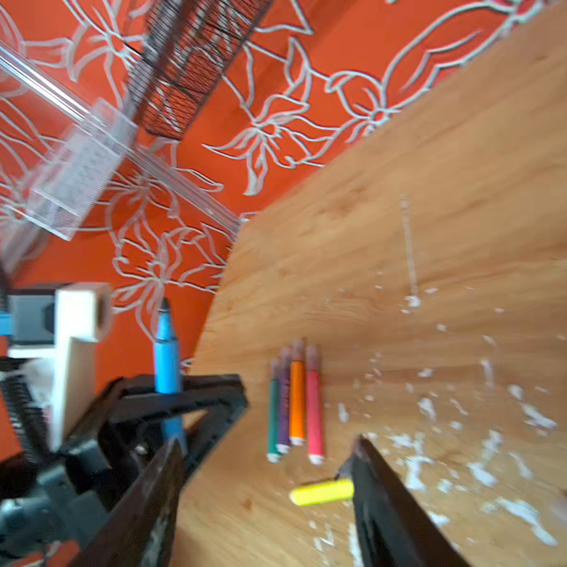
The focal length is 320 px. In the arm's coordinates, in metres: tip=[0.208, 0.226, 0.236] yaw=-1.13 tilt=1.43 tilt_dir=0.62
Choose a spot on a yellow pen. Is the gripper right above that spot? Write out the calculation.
Yellow pen: pixel (322, 493)
Where the gripper would land: (565, 561)
Error right in the image ~ -0.167 m
Error up in the image ~ 0.072 m
Image right, in the arm's axes = (cos(yaw), sin(yaw)) = (cos(-1.13), sin(-1.13)) = (0.427, -0.904)
Image up, in the arm's axes = (-sin(yaw), cos(yaw)) = (0.904, 0.427)
Move = error right * image right + error up * image up = -0.167 * (0.427, -0.904) + 0.072 * (0.904, 0.427) = (-0.006, 0.182) m
New position = tip + move = (0.208, 0.226) + (-0.006, 0.182) = (0.202, 0.408) m
Distance to move = sqrt((-0.006)**2 + 0.182**2) = 0.182 m
Lined up (within 0.02 m)? 0.182 >= 0.02, so no
